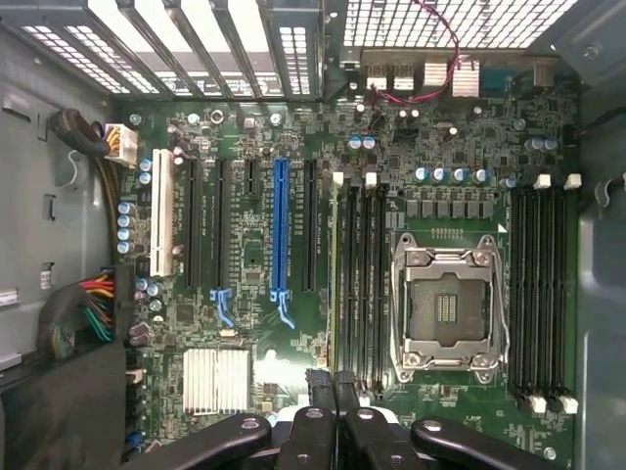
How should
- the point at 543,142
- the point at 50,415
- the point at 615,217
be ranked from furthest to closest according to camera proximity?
the point at 543,142
the point at 615,217
the point at 50,415

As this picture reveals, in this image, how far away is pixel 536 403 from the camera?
249mm

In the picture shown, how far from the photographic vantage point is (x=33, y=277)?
0.20m

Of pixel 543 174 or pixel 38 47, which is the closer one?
pixel 38 47

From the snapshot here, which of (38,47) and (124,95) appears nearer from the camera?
(38,47)

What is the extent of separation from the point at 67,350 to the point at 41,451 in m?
0.05

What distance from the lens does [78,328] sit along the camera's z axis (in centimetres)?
23.7

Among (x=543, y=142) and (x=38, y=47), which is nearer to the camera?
(x=38, y=47)

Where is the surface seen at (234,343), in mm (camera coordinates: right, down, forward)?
(-55, 73, 272)

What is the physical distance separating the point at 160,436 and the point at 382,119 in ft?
0.89

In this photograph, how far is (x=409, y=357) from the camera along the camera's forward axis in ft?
0.87

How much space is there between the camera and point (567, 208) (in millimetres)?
265

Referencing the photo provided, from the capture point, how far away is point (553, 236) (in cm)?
26.7

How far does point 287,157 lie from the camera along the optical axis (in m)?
0.27

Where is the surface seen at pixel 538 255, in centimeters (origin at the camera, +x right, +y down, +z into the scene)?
(15.8, 1.1, 26.7)

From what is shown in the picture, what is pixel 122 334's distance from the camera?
0.844 ft

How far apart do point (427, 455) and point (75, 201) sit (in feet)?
0.79

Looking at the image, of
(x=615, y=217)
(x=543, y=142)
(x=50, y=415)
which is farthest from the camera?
(x=543, y=142)

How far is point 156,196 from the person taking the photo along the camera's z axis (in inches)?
10.25

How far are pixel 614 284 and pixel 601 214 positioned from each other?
4.6cm

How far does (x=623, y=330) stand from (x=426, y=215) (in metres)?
0.14

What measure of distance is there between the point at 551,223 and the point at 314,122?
180 millimetres

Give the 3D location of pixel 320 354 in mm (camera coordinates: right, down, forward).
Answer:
(6, 81, 271)
